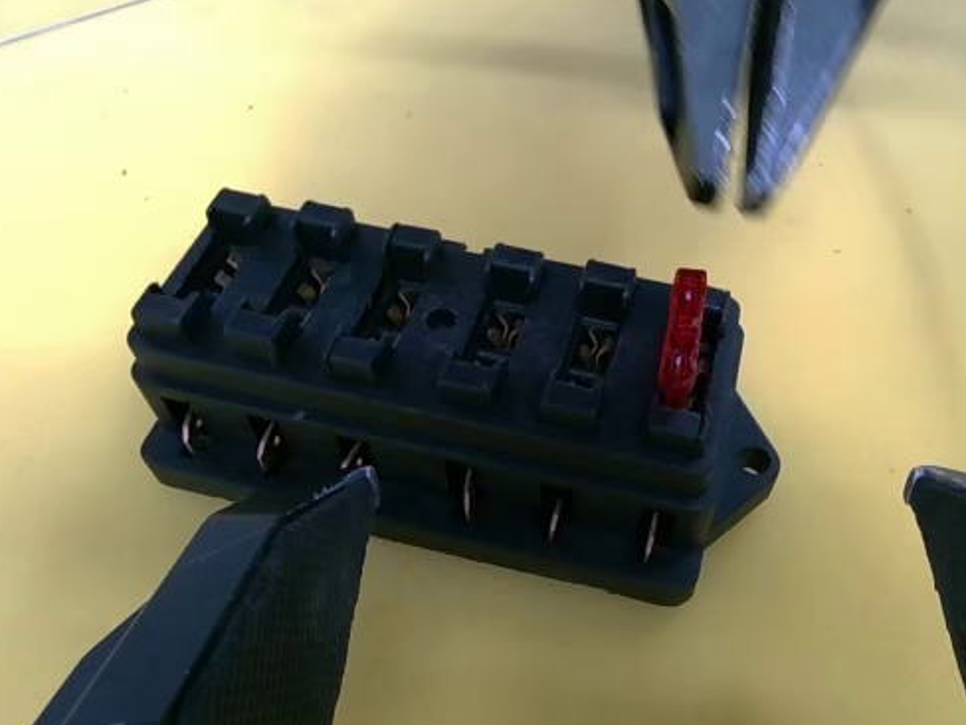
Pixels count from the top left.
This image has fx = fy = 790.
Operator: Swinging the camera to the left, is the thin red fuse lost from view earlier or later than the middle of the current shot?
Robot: Earlier
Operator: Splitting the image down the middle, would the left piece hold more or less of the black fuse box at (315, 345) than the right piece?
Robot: More
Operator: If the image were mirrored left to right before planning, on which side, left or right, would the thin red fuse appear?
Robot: Left
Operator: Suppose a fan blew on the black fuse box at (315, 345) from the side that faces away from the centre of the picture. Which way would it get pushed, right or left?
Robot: Right
